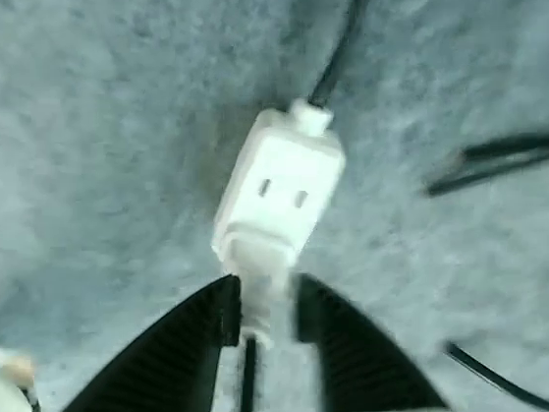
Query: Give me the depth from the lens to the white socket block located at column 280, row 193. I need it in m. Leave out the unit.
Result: 0.126
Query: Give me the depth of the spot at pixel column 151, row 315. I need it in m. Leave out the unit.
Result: 0.190
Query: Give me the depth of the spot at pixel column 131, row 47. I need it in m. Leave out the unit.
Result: 0.139
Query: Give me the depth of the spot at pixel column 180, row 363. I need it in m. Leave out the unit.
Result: 0.093
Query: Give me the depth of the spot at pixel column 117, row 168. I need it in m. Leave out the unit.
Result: 0.160
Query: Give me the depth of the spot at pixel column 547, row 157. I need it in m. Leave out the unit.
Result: 0.147
